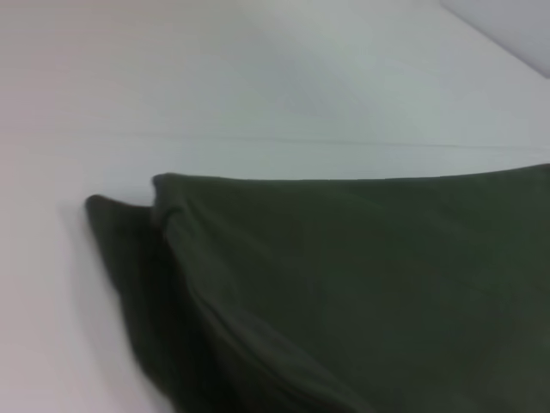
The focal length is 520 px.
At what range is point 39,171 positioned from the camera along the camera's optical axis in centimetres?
31.0

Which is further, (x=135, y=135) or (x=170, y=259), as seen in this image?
(x=135, y=135)

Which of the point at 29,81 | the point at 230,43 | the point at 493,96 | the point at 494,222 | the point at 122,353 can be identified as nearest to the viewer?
the point at 122,353

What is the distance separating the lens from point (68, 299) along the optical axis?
0.812 ft

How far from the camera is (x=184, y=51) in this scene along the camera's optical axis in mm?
512

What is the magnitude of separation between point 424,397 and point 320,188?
17.3cm

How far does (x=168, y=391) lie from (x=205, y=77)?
325mm

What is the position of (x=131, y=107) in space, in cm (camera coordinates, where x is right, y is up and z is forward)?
(-10.4, 7.7, 39.9)

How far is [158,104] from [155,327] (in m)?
0.218

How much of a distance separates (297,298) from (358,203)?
0.128 metres

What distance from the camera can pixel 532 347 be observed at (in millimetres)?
334

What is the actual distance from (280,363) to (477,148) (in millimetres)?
411

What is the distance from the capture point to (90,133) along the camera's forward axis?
1.166 ft

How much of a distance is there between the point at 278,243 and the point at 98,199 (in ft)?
0.365

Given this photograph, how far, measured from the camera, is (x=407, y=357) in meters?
0.290

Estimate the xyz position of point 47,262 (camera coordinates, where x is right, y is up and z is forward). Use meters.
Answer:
(-0.109, -0.026, 0.260)

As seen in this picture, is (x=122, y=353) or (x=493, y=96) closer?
(x=122, y=353)

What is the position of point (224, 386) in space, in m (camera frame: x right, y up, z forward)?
(-0.020, -0.081, 0.240)

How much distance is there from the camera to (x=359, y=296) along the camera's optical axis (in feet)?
1.034

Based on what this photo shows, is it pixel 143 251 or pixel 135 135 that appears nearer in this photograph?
pixel 143 251

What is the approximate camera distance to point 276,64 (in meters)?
0.564

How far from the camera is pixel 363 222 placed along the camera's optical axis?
1.249 feet

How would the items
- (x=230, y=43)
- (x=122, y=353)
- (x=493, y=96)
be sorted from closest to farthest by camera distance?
(x=122, y=353) < (x=230, y=43) < (x=493, y=96)
